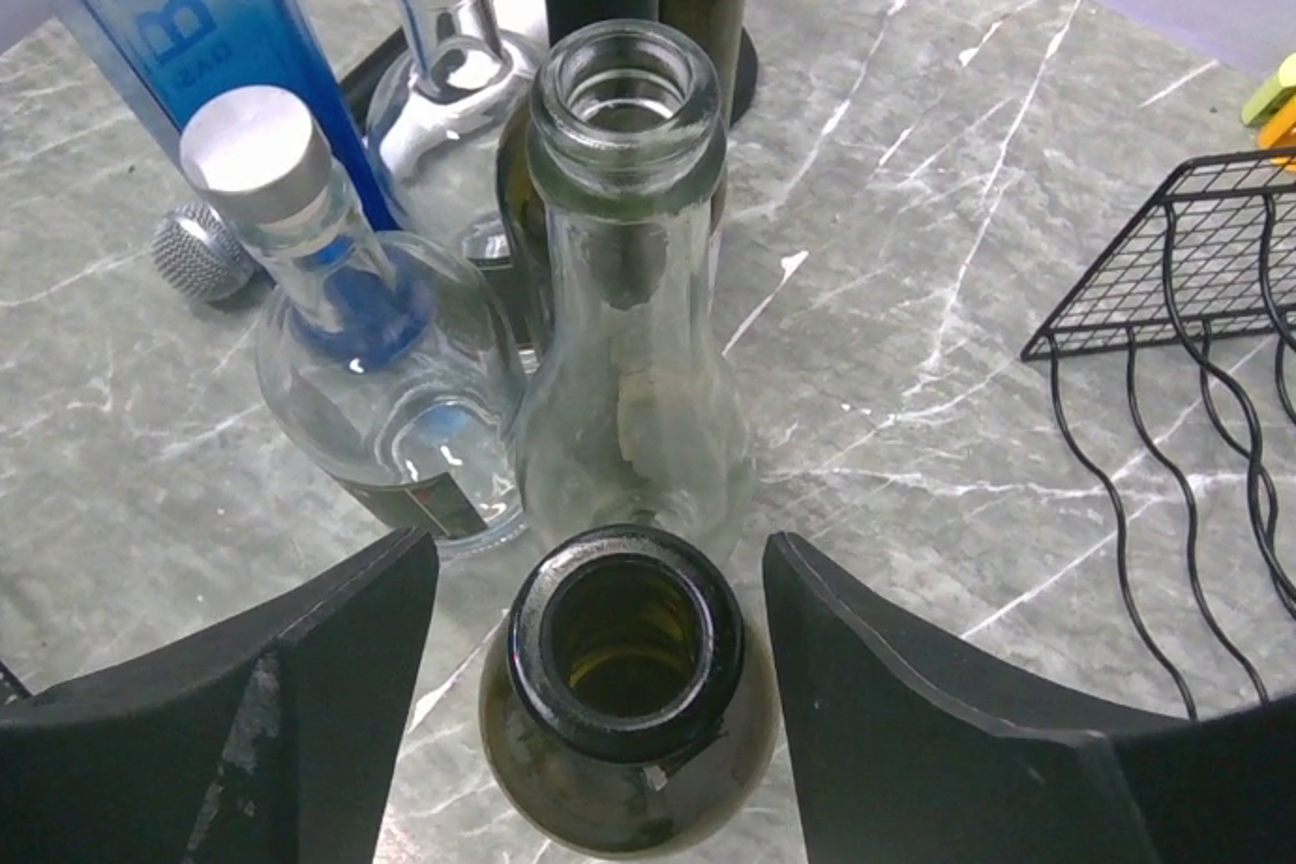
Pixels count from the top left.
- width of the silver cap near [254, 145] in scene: 3.2 cm
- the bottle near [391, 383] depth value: 26.8 cm
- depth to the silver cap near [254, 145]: 19.3 cm
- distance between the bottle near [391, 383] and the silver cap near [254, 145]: 9.1 cm
